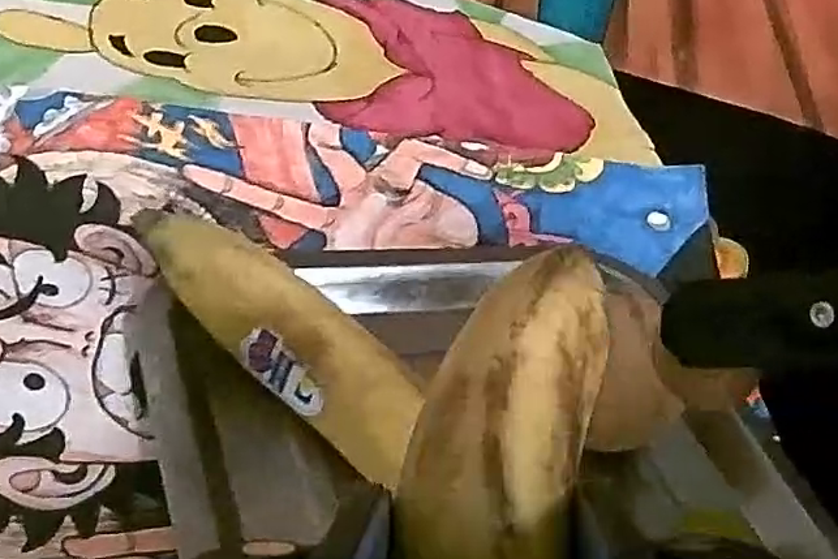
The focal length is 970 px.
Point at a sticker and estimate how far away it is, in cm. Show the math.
Pixel: (263, 353)
Endpoints: (247, 338), (320, 410)
Span in pixels = sqrt((320 - 247)^2 + (410 - 338)^2) = 103 px
Actual span: about 3.3 cm
Depth = focal length * actual span / span in pixels = 970 * 3.3 / 103 = 31.1 cm
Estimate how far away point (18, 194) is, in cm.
35.1
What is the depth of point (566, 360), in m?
0.142
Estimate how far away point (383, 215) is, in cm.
39.8
